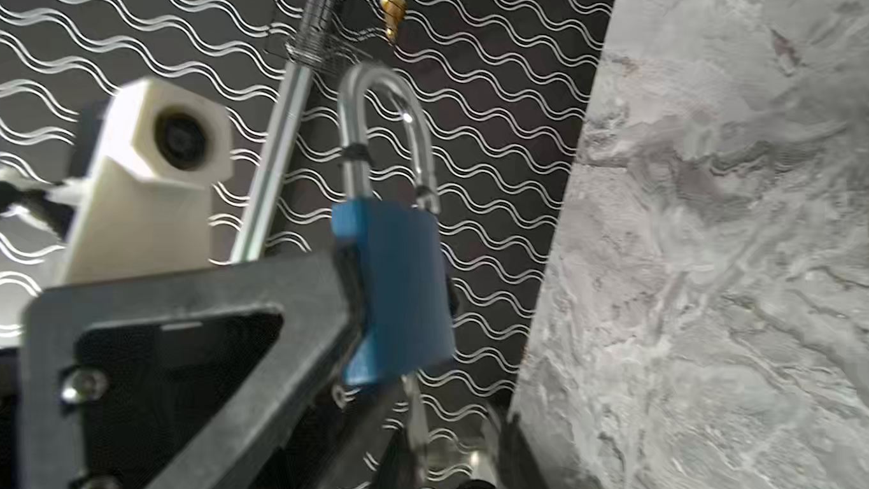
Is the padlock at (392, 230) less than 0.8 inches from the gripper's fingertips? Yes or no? no
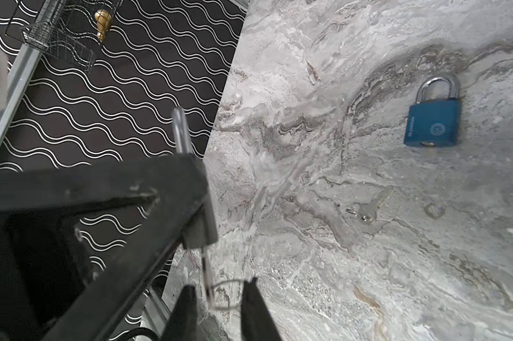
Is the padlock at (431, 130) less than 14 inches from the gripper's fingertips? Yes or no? yes
